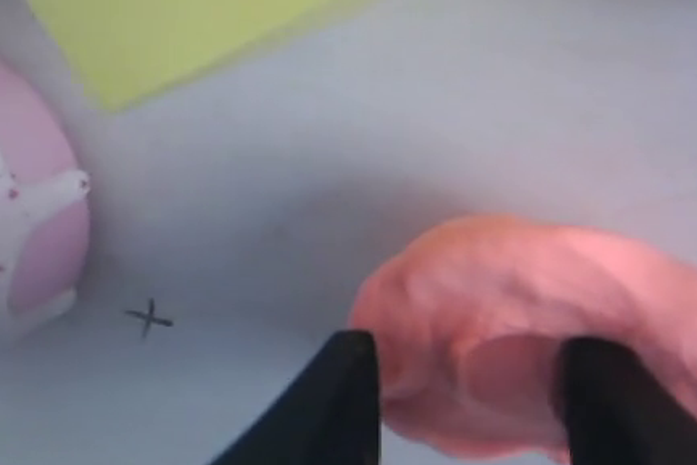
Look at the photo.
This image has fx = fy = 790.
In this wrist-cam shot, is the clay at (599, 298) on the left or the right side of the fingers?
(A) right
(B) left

(A)

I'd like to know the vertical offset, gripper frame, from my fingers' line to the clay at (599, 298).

Up by 1.7 centimetres.

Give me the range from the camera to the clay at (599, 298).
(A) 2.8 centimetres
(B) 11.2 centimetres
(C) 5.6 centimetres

(B)

